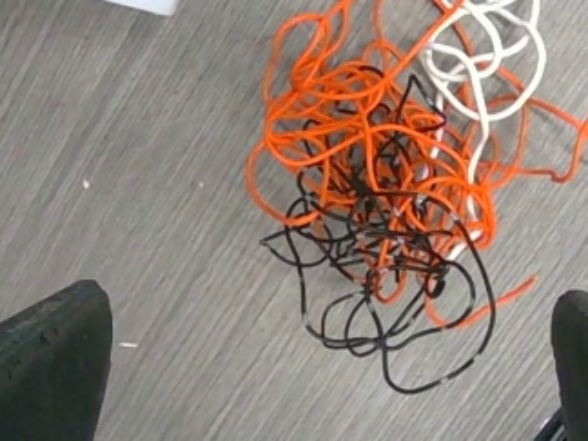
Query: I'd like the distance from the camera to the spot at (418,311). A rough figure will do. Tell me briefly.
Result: Depth: 32 centimetres.
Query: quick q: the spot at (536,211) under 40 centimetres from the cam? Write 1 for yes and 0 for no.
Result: 1
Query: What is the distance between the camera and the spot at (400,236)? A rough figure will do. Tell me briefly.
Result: It's roughly 27 centimetres from the lens.
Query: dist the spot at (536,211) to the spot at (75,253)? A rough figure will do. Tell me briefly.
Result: 19 centimetres or so.
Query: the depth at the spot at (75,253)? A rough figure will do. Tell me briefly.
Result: 32 centimetres or so.
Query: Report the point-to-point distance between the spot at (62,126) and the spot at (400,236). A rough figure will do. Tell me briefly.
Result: Straight line: 14 centimetres.
